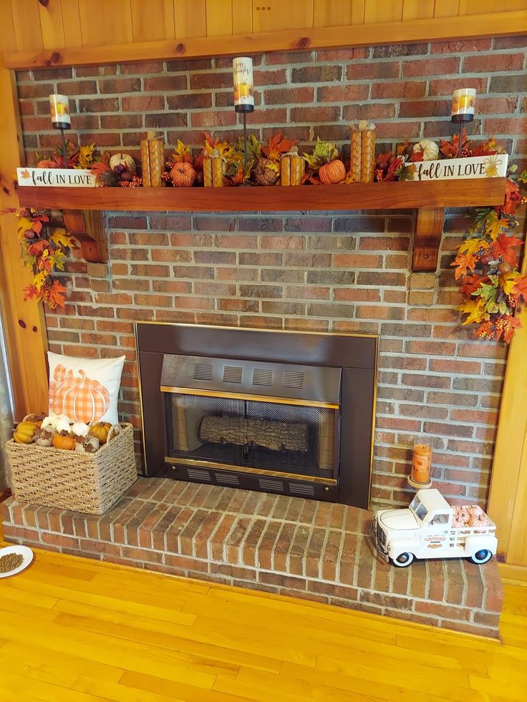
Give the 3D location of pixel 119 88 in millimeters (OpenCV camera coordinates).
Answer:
(-582, -1060, 2066)

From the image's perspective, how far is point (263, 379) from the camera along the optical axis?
7.04ft

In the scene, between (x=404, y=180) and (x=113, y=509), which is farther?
(x=113, y=509)

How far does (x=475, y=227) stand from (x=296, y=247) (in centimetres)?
66

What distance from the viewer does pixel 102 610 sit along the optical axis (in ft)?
6.31

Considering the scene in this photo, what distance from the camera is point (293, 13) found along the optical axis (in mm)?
1817

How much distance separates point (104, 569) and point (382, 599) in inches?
44.8

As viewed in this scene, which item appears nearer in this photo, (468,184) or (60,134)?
(468,184)

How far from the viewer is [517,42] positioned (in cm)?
169

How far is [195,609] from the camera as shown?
193cm

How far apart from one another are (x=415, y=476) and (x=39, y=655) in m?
1.49

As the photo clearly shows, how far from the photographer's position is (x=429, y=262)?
187 cm

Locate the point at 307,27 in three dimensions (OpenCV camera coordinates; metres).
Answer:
(0.16, -1.15, 1.82)

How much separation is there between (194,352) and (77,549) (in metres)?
0.98

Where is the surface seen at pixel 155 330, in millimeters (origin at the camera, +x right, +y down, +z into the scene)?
(-480, -92, 2268)

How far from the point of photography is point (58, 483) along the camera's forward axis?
2184 mm

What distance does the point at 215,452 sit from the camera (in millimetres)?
2320

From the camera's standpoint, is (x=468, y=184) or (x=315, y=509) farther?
(x=315, y=509)

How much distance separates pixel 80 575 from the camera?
6.93ft

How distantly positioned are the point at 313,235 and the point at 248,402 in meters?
0.75

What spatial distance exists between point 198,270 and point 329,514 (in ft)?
3.80
